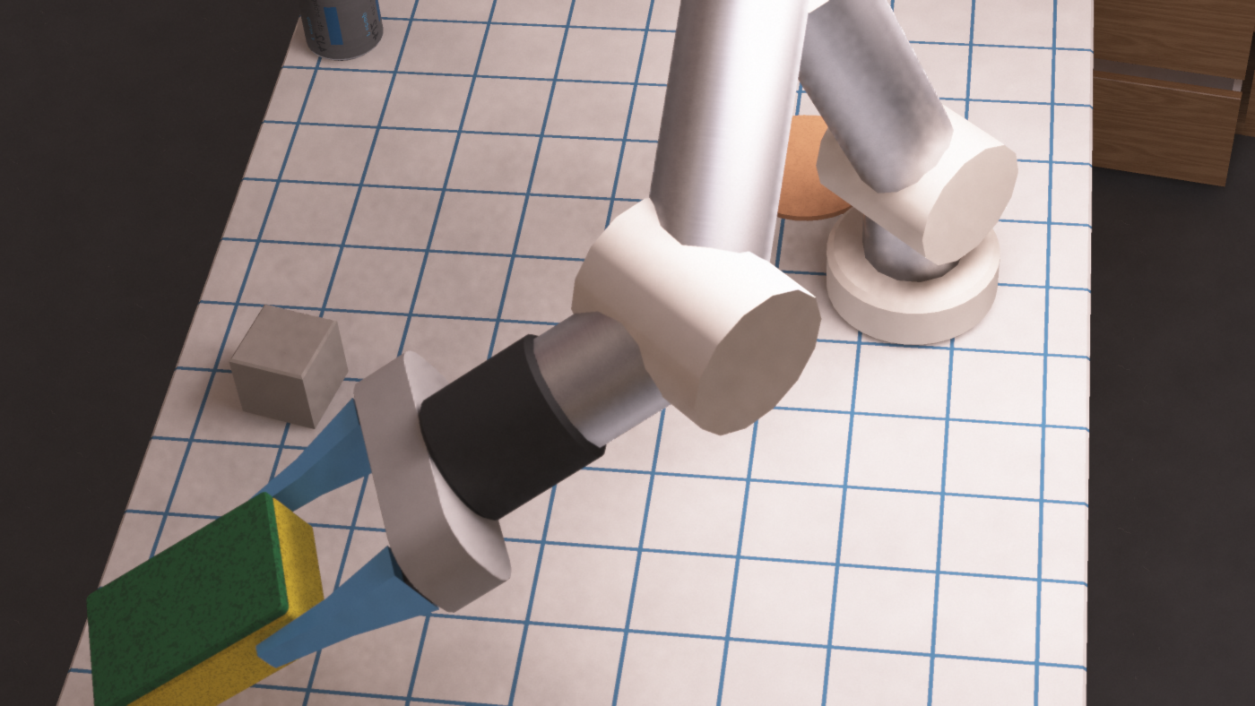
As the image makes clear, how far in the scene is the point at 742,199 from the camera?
105.4cm

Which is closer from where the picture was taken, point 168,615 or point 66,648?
point 168,615

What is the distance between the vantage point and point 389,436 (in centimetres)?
109.4

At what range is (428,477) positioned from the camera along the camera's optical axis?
106.6 centimetres

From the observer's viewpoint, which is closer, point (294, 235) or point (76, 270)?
point (294, 235)

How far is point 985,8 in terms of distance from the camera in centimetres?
157.9

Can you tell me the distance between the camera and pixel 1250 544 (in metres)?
2.173

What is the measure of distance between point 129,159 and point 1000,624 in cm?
160.8

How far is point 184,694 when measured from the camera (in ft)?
3.663

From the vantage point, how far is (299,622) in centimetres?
109.1

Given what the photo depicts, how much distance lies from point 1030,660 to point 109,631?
18.64 inches

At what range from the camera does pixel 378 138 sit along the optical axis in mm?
1529

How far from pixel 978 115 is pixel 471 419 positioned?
0.564m

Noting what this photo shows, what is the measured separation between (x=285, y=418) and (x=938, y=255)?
1.278 feet

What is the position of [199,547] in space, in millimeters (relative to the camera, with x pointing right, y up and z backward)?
(-208, -95, -1137)

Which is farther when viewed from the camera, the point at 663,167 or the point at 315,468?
the point at 315,468

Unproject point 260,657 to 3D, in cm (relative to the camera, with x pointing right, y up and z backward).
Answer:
(-17.2, -14.3, -109.6)

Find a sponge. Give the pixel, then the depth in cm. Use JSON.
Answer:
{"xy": [203, 610], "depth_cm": 111.2}
